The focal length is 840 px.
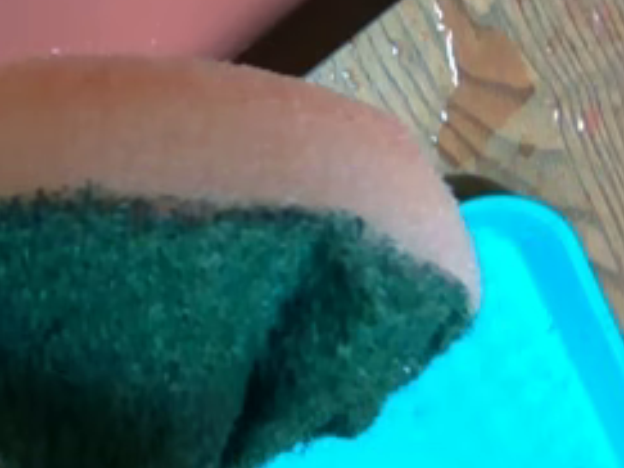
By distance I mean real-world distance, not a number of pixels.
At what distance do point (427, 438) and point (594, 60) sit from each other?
0.158 m

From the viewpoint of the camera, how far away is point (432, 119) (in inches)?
12.45

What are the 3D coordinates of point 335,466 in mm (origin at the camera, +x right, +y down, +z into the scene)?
(7, 90, 336)

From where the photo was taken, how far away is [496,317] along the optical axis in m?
0.351

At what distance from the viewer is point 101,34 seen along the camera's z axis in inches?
9.70

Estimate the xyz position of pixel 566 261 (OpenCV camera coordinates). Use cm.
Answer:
(9.2, 1.0, 34.3)

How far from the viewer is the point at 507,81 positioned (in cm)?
32.7

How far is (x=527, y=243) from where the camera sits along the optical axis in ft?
1.114

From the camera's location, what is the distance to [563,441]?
38.8 centimetres

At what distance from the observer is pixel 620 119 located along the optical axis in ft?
1.169

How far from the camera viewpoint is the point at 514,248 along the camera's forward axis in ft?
1.118

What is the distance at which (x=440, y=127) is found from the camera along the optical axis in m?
0.319

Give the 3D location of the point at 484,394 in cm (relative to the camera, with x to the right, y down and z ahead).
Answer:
(6.6, 6.4, 36.0)
